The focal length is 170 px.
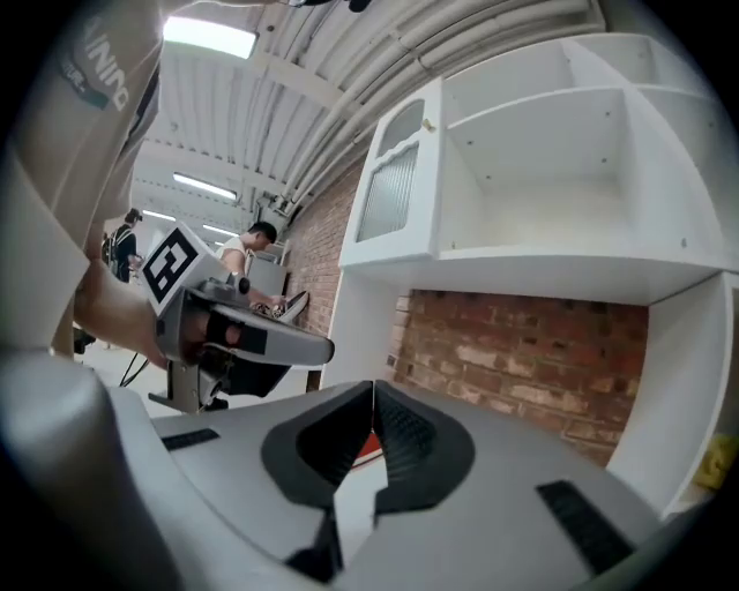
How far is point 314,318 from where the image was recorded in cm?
132.8

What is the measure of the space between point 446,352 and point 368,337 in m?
0.25

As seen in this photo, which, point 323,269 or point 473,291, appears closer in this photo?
point 473,291

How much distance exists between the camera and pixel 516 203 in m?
0.35

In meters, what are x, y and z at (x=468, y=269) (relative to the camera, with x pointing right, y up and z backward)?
(0.163, 0.043, -0.273)

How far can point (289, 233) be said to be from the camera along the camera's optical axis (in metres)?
3.19

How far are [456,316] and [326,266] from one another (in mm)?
1102

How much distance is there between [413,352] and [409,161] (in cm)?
58.1

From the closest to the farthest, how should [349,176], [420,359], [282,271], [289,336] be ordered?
[289,336] → [420,359] → [349,176] → [282,271]

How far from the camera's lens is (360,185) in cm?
48.5

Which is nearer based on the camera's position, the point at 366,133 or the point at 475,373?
the point at 475,373

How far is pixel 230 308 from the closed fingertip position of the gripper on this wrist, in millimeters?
108

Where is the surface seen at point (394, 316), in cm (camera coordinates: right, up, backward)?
(8.0, -7.9, -62.2)

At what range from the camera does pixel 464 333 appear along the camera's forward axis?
475 millimetres

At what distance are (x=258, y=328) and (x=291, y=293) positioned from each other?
2136 mm

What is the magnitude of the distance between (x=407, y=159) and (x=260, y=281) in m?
2.26

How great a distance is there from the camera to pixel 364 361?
0.55m

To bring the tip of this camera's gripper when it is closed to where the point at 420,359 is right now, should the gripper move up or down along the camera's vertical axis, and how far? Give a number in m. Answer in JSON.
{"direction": "down", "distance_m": 0.170}

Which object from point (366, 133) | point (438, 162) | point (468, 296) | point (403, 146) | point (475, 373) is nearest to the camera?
point (438, 162)

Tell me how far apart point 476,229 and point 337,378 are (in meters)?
0.56

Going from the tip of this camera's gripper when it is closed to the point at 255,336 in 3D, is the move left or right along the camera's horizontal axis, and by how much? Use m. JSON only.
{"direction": "left", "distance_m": 0.078}

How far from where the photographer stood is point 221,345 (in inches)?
4.21

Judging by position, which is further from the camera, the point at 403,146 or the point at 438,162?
the point at 403,146

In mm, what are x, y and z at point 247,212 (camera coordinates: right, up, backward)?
(-3032, 1998, -3502)

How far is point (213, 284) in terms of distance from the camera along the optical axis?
114 mm

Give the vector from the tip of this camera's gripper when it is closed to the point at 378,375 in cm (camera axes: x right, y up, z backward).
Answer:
(2.8, -23.7, -48.7)

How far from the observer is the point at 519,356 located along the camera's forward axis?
348 mm
